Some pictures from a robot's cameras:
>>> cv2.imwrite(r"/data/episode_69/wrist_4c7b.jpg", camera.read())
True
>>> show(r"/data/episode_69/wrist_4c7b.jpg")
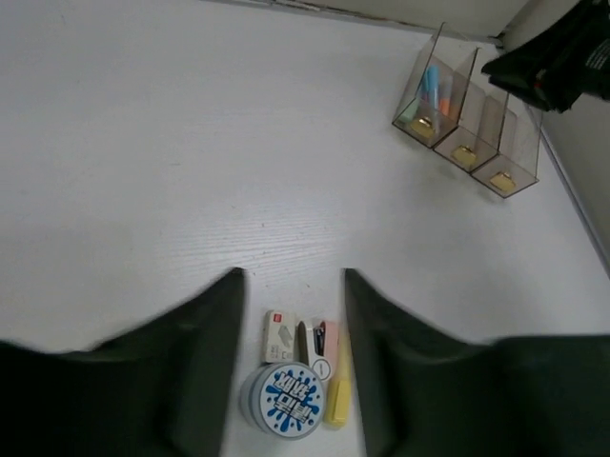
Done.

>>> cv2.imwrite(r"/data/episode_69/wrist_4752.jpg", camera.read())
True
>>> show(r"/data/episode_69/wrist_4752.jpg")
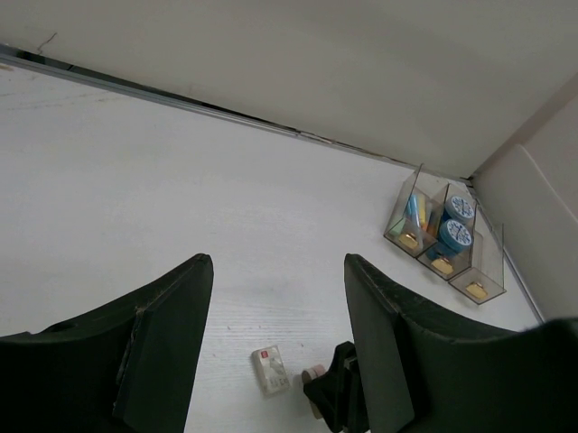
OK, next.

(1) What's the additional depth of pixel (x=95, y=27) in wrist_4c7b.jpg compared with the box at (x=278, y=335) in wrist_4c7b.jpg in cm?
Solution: approx. 7.4 cm
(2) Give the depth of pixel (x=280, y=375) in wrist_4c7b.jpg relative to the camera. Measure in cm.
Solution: approx. 32.4 cm
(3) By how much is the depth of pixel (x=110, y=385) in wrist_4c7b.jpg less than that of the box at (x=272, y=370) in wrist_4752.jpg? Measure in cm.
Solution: 38.7 cm
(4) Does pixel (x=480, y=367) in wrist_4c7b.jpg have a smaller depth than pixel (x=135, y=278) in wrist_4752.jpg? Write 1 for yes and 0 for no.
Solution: 1
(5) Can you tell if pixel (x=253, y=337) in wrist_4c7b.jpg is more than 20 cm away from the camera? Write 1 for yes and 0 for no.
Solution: 1
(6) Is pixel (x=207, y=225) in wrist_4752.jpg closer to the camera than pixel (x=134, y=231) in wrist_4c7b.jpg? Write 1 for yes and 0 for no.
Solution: 0
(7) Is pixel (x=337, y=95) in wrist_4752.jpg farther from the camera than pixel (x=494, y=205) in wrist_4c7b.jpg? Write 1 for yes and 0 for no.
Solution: 1
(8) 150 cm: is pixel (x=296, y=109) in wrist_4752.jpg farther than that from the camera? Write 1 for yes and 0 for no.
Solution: 0
